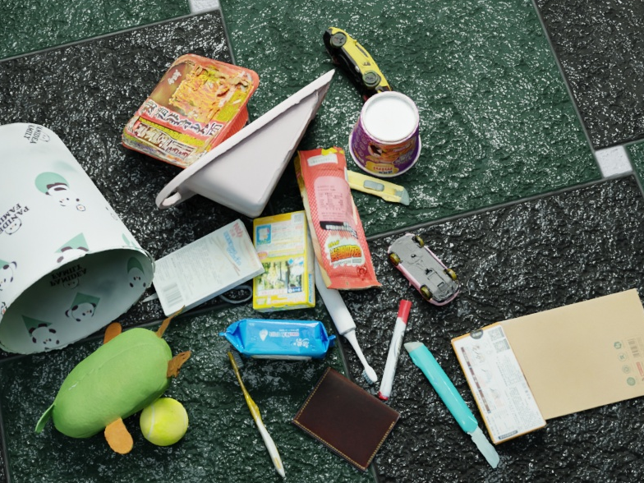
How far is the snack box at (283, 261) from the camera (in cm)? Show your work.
Edge pixels: (281, 213), (283, 310)
True span across the view: about 13.9 cm
Apparent span = sqrt((283 - 281)^2 + (310 - 213)^2) = 97 px
Focal length: about 750 px
Distance from the camera = focal length * true span / apparent span = 750 * 13.9 / 97 = 107.5 cm
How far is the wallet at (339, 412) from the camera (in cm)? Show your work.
Edge pixels: (309, 395), (382, 445)
True span across the view: about 12.2 cm
Apparent span = sqrt((382 - 309)^2 + (445 - 395)^2) = 88 px
Distance from the camera = focal length * true span / apparent span = 750 * 12.2 / 88 = 104.0 cm
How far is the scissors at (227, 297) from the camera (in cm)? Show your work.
Edge pixels: (140, 302), (252, 291)
True span across the view: about 16.8 cm
Apparent span = sqrt((252 - 140)^2 + (302 - 291)^2) = 113 px
Distance from the camera = focal length * true span / apparent span = 750 * 16.8 / 113 = 111.5 cm
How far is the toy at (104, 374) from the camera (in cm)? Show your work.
Edge pixels: (35, 430), (179, 310)
True span across the view: about 25.5 cm
Apparent span = sqrt((179 - 35)^2 + (430 - 310)^2) = 187 px
Distance from the camera = focal length * true span / apparent span = 750 * 25.5 / 187 = 102.3 cm
